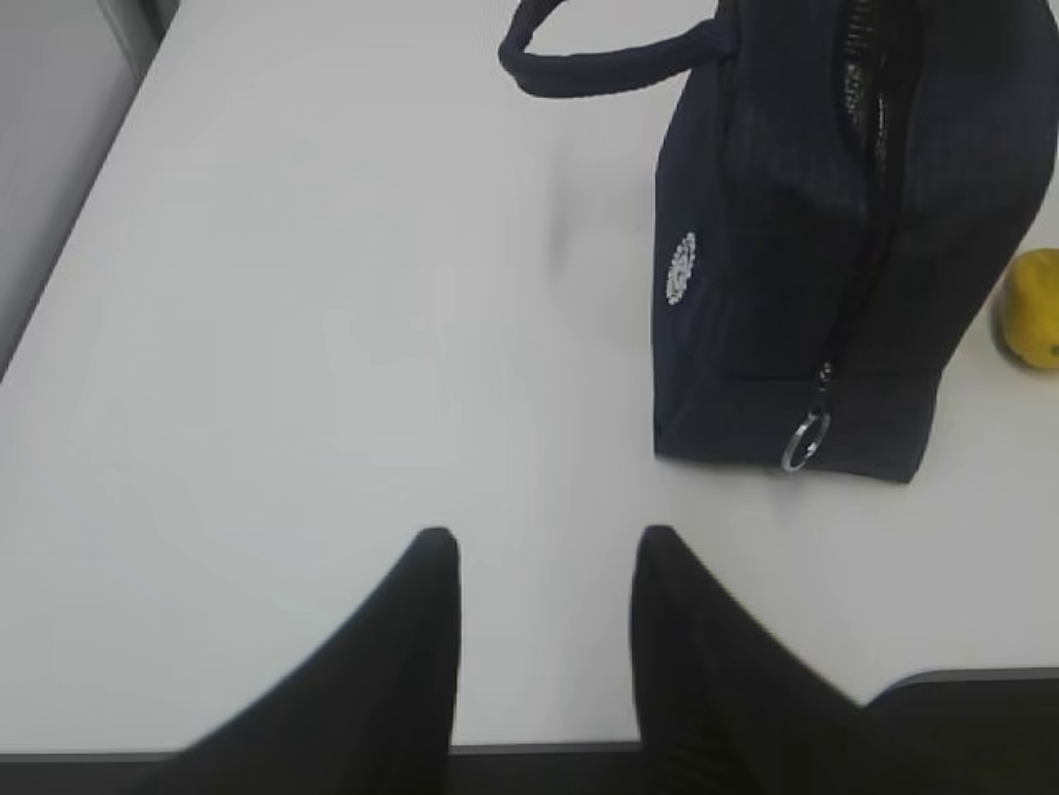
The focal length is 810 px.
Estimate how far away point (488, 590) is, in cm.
37.7
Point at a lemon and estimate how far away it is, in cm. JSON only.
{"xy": [1035, 305], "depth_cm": 42.0}
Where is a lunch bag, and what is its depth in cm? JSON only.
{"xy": [778, 249], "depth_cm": 30.3}
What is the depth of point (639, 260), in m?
0.497
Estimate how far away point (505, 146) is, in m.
0.577
